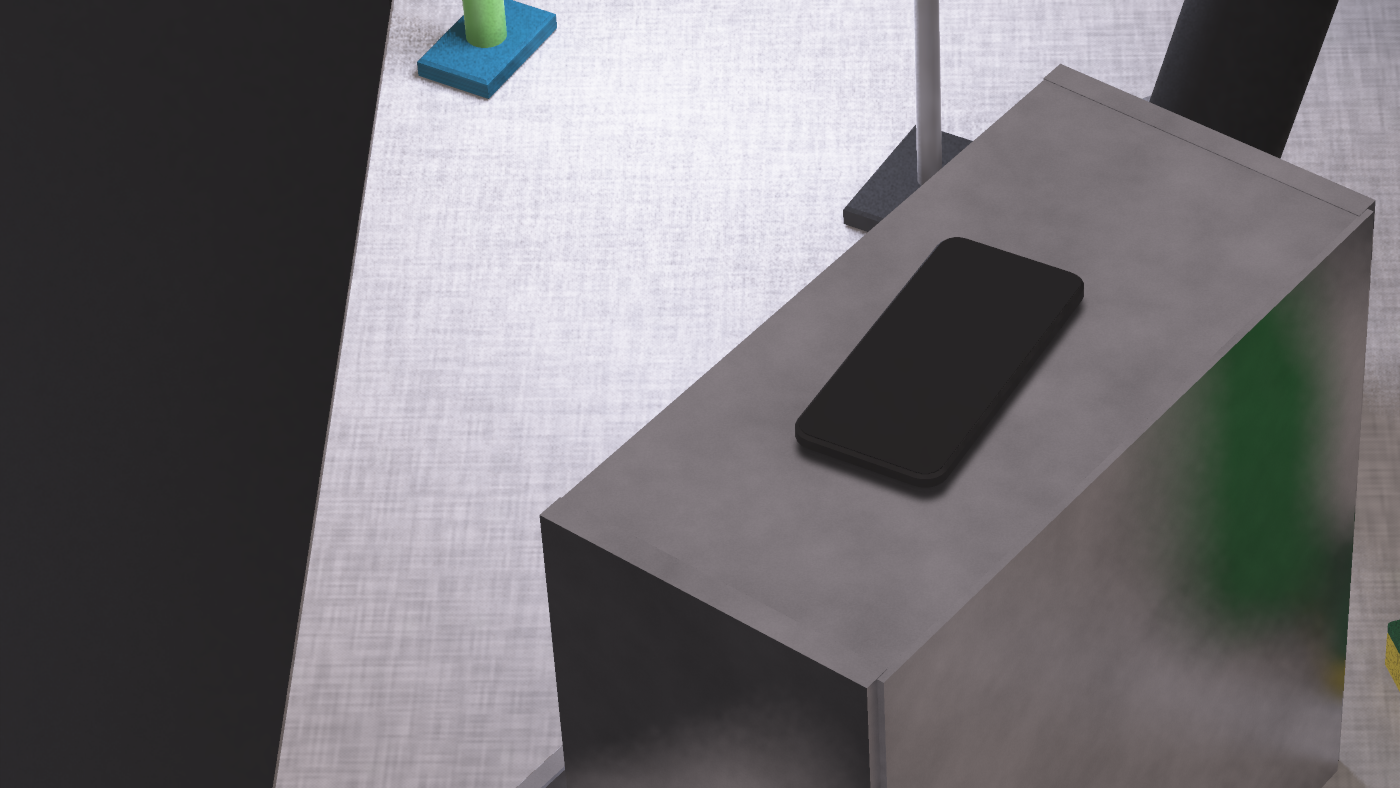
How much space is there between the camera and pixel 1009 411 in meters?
2.03

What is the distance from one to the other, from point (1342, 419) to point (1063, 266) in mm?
182

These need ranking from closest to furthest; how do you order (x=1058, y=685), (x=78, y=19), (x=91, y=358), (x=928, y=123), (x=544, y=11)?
(x=1058, y=685)
(x=928, y=123)
(x=544, y=11)
(x=91, y=358)
(x=78, y=19)

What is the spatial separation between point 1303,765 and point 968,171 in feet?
1.28

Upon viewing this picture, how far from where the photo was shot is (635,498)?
6.573ft

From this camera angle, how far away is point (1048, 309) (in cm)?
207.2

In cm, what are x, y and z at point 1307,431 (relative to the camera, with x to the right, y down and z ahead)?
(29.0, 1.8, 216.6)

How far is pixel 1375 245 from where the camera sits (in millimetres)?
2692

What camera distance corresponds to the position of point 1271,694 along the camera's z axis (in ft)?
7.42

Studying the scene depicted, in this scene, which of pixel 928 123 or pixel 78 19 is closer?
pixel 928 123

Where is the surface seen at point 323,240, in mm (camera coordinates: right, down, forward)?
(-312, -127, 3760)

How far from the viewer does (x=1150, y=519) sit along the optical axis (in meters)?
2.06

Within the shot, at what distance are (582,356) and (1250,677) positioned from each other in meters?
0.56

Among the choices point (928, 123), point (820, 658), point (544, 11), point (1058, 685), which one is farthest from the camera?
point (544, 11)

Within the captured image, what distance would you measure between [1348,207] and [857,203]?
631 mm

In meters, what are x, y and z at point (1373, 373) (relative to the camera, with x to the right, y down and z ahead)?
(0.388, -0.012, 2.608)

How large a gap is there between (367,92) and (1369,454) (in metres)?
1.53

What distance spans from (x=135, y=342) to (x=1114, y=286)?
1.71 meters

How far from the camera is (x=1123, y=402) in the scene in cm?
203.4

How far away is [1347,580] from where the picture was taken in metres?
2.28

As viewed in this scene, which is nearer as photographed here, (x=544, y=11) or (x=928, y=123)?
(x=928, y=123)

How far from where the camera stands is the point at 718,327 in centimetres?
266.6

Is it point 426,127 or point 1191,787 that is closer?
point 1191,787
